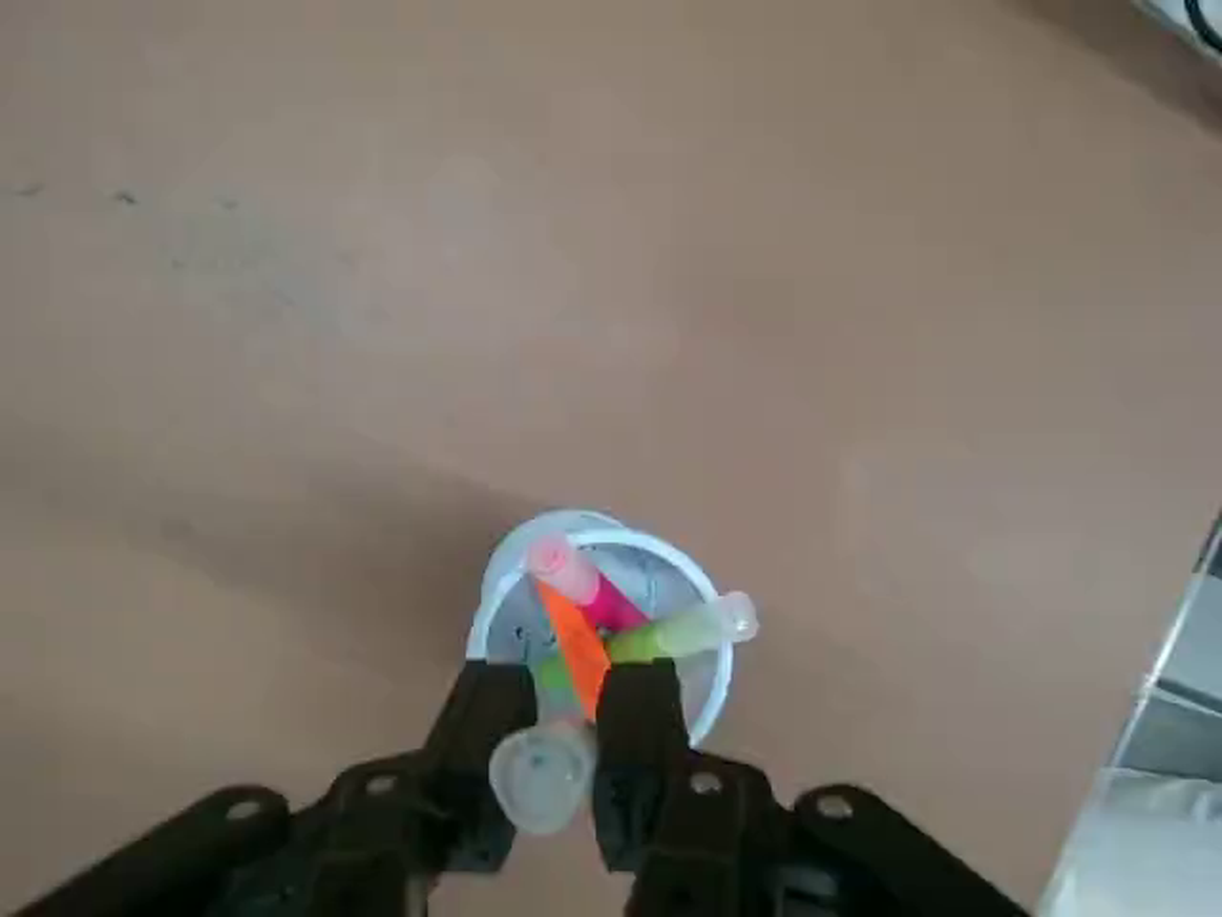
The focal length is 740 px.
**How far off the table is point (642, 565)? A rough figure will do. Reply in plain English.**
Point (642, 565) is 9 centimeters above the table.

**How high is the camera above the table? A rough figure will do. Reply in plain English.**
The lens's height over the table is 33 centimeters.

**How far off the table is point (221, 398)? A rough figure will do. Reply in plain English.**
Point (221, 398) is 0 centimeters above the table.

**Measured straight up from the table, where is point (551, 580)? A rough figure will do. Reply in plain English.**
Measured up from the table, point (551, 580) is at 9 centimeters.

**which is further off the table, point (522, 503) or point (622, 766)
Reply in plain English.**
Of point (522, 503) and point (622, 766), point (622, 766) is higher.

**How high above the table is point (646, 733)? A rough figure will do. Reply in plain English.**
Relative to the table, the height of point (646, 733) is 22 centimeters.

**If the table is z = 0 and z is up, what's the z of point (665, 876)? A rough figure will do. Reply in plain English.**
Measured up from the table, point (665, 876) is at 25 centimeters.

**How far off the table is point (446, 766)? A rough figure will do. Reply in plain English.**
Point (446, 766) is 22 centimeters above the table.

